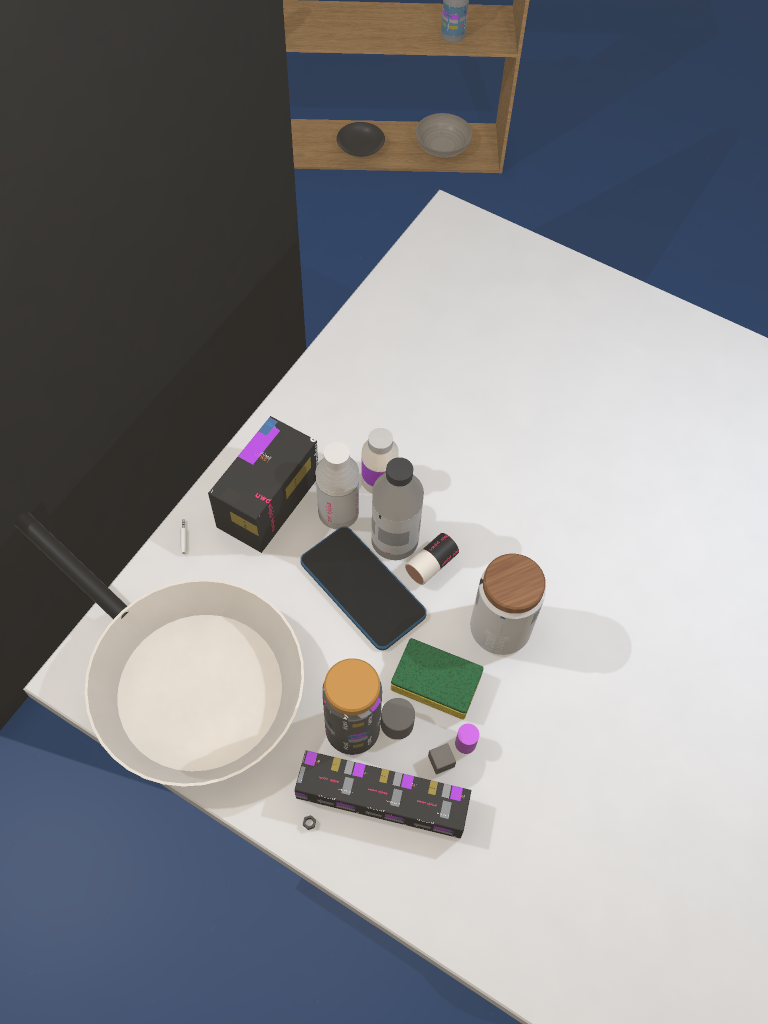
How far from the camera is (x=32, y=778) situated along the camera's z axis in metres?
1.746

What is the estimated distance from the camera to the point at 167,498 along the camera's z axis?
192.4cm

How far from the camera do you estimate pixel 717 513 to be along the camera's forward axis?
1.304 metres

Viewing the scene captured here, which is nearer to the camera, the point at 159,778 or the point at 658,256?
the point at 159,778

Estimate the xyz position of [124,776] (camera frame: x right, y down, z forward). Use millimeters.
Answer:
(-442, 450, 1752)

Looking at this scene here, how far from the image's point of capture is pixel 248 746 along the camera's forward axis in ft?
3.736

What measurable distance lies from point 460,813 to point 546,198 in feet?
5.782

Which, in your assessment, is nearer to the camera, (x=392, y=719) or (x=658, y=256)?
(x=392, y=719)

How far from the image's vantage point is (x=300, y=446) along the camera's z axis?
1.237m

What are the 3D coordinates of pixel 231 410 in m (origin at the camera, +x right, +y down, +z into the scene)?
(-0.294, -0.196, 1.985)

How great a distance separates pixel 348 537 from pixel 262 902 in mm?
731

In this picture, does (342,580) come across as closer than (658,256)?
Yes

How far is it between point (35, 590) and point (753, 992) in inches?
46.47

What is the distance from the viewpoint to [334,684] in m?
1.025

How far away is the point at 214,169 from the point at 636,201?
4.191 feet

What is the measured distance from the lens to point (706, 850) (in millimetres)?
1099

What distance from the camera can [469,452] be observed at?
4.397 ft
